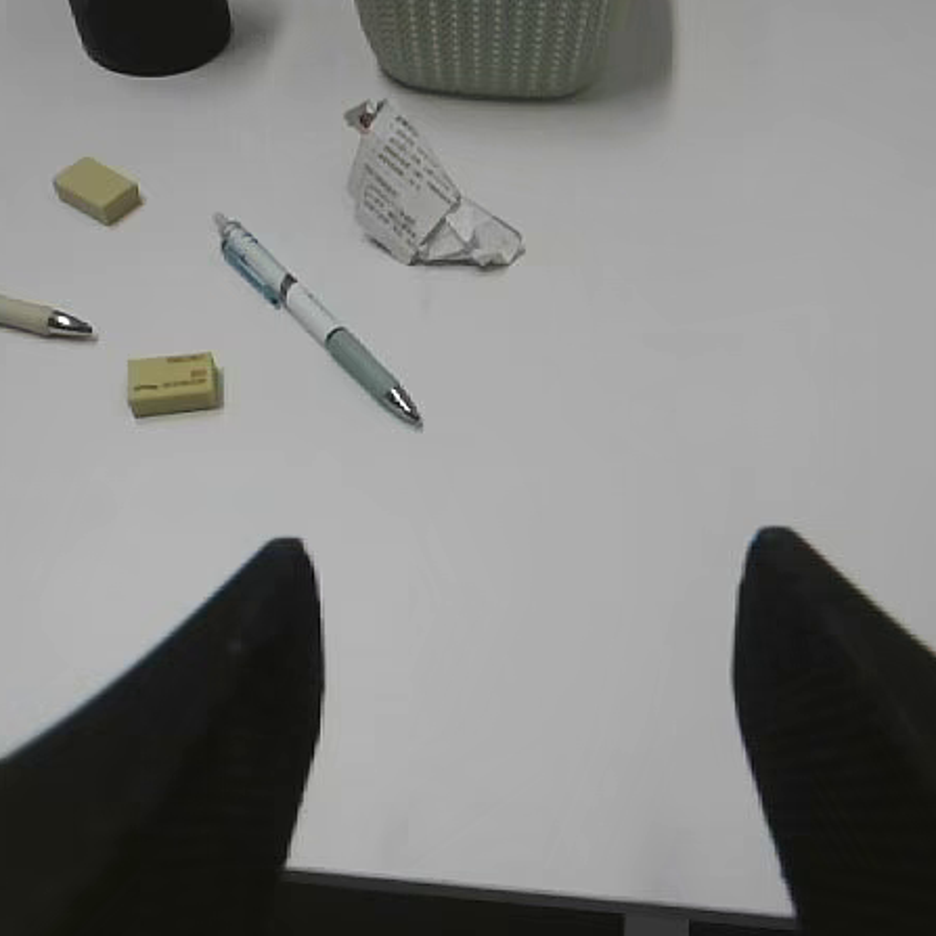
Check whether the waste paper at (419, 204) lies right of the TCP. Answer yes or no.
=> No
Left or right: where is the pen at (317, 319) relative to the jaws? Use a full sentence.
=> To bring the tool in line with the pen at (317, 319), nudge it left.
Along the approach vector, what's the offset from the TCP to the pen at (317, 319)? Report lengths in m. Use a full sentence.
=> The axial distance from the jaws to the pen at (317, 319) is 0.305 m.
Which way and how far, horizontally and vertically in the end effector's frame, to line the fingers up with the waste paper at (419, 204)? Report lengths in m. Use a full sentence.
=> To line the gripper up with the waste paper at (419, 204) in its own frame, it should move 0.045 m left and 0.037 m down.
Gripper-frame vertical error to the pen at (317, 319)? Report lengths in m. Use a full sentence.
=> The up/down move of the end effector in its own frame that lines it up with the pen at (317, 319) is 0.075 m down.
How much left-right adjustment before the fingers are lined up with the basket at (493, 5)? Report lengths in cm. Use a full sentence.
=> Compared with the fingertips, the basket at (493, 5) sits off to the side by 1.2 cm left.
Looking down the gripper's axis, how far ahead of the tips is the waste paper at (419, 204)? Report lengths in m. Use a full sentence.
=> The along-axis distance from the fingertips to the waste paper at (419, 204) works out to 0.347 m.
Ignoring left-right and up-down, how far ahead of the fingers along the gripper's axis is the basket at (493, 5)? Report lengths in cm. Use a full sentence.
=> For the fingertips to be even with the basket at (493, 5), the arm must advance 41.5 cm.
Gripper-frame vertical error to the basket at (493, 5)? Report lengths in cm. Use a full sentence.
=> The up/down move of the end effector in its own frame that lines it up with the basket at (493, 5) is 4.0 cm up.
